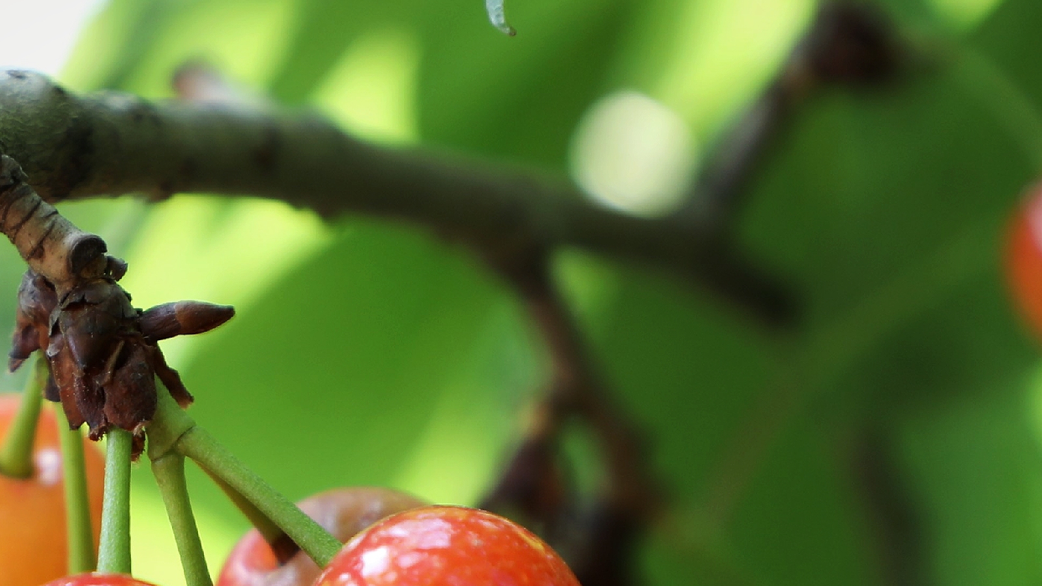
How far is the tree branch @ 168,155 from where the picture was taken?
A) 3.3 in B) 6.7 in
B)
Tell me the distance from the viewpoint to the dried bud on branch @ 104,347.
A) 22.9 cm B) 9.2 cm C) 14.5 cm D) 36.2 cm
C)
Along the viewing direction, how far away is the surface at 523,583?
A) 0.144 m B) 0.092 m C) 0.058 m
A)
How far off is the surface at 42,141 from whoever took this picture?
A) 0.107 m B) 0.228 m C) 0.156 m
C)
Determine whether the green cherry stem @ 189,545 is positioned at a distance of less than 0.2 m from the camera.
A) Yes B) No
A)
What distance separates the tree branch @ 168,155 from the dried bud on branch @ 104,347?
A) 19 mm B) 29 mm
B)
